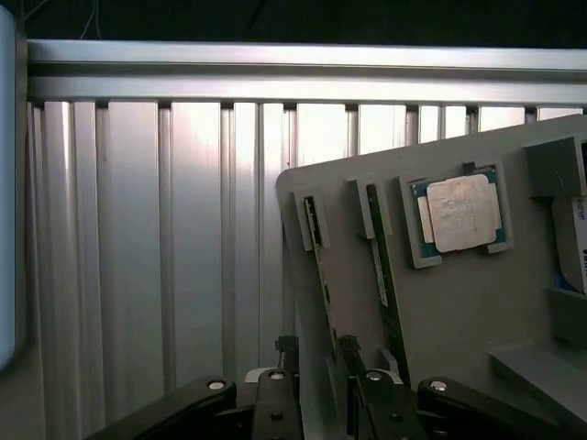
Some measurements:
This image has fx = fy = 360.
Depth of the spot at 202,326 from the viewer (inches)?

The depth is 9.3 inches.

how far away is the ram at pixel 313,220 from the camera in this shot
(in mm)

It's roughly 208 millimetres from the lens.

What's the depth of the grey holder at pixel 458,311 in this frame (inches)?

It's 9.2 inches away.

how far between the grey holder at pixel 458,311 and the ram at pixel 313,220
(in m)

About 0.116 metres.

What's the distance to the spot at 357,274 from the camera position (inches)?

The spot at 357,274 sits about 9.1 inches away.

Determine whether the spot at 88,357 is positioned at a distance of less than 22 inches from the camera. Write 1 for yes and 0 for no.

1

